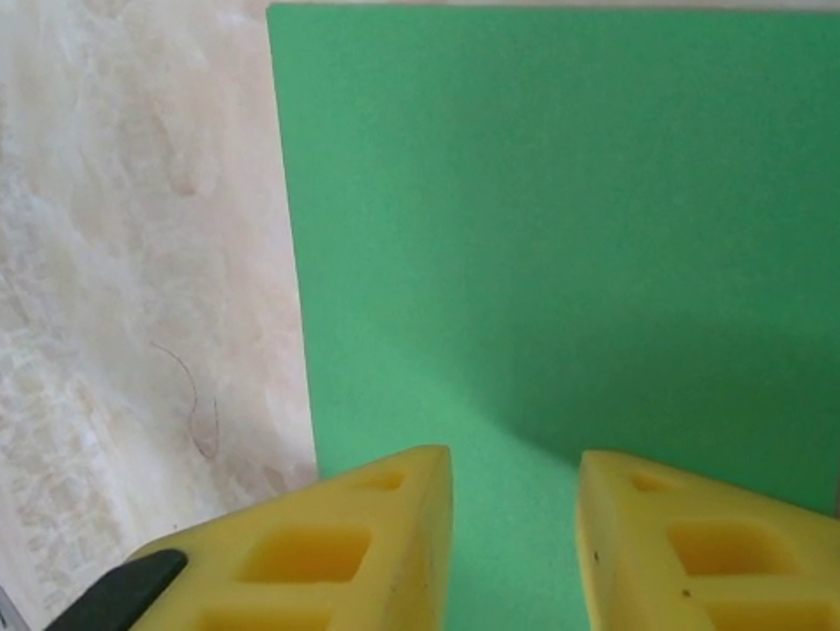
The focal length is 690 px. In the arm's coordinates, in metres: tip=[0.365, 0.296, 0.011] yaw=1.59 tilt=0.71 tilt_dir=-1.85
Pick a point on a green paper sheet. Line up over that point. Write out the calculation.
Green paper sheet: at (586, 227)
Spot straight below the gripper: (543, 462)
Error right in the picture ≈ 0.007 m
Error up in the picture ≈ 0.036 m
Picture right, in the arm's axes = (cos(yaw), sin(yaw)) = (cos(1.59), sin(1.59)) = (-0.019, 1.000)
Picture up, in the arm's axes = (-sin(yaw), cos(yaw)) = (-1.000, -0.019)
Move = error right × picture right + error up × picture up = 0.007 × (-0.019, 1.000) + 0.036 × (-1.000, -0.019) = (-0.036, 0.006) m
Target = tip + move = (0.365, 0.296) + (-0.036, 0.006) = (0.329, 0.302) m
Distance to move = √((-0.036)² + 0.006²) = 0.036 m
Lined up already (within 0.02 m)? 0.036 ≥ 0.02, so no
